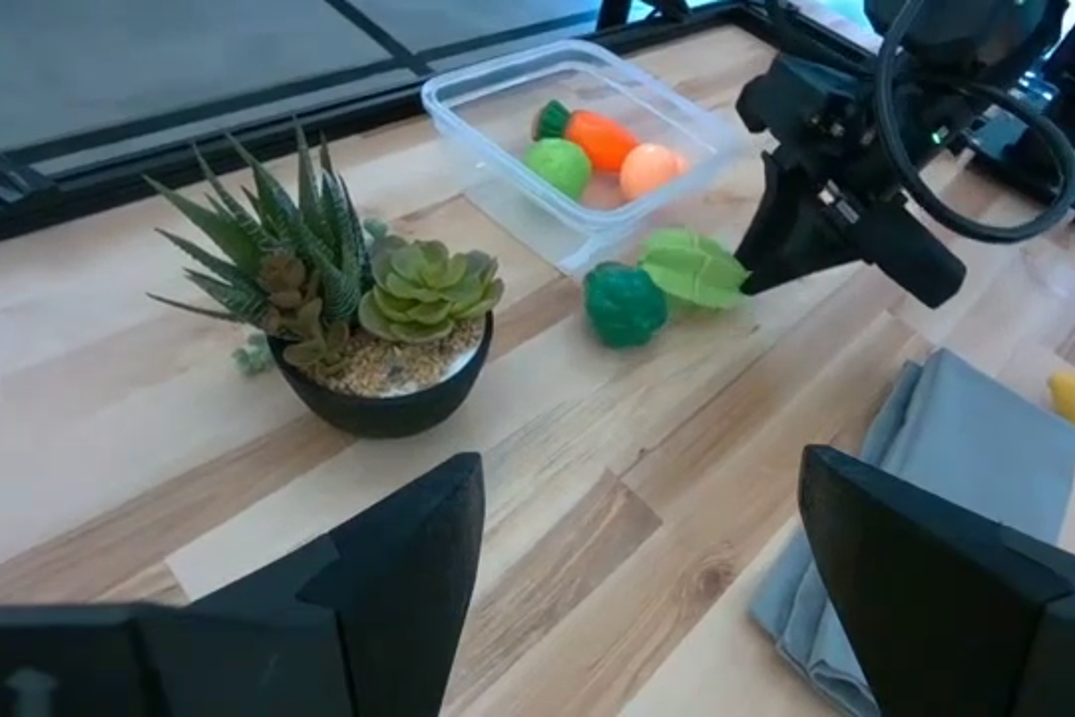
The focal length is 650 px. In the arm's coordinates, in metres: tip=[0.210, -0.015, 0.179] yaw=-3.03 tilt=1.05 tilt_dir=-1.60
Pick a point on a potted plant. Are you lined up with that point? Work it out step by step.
Potted plant: at (367, 301)
Going straight down, the gripper lands at: (486, 713)
Offset right in the picture ≈ -0.075 m
Offset up in the picture ≈ 0.145 m
Picture right, in the arm's axes = (cos(yaw), sin(yaw)) = (cos(-3.03), sin(-3.03)) = (-0.994, -0.111)
Picture up, in the arm's axes = (-sin(yaw), cos(yaw)) = (0.111, -0.994)
Move = offset right × picture right + offset up × picture up = -0.075 × (-0.994, -0.111) + 0.145 × (0.111, -0.994) = (0.091, -0.136) m
Target = tip + move = (0.210, -0.015) + (0.091, -0.136) = (0.301, -0.151) m
Length of the move = √(0.091² + (-0.136)²) = 0.164 m
Lined up (within 0.02 m)? 0.164 ≥ 0.02, so no
